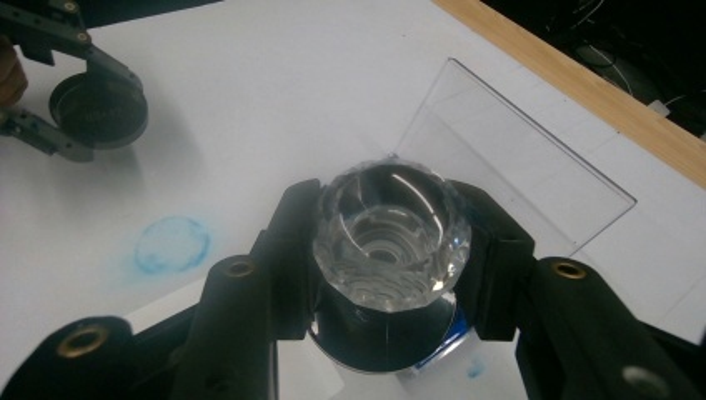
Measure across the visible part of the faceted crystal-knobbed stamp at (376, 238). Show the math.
Real size ≈ 3.6 cm
Endpoints: (315, 253), (465, 218)
Apparent size = √((465 − 315)² + (253 − 218)²) = 154 px
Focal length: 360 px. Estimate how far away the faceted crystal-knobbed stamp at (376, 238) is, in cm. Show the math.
Depth = focal length × real size ÷ apparent size = 360 × 3.6 ÷ 154 = 8.4 cm
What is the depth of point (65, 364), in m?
0.053
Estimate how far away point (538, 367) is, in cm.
6.6
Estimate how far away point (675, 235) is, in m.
0.277
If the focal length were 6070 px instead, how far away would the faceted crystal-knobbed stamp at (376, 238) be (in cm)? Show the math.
Depth = focal length × real size ÷ apparent size = 6070 × 3.6 ÷ 154 = 141.9 cm
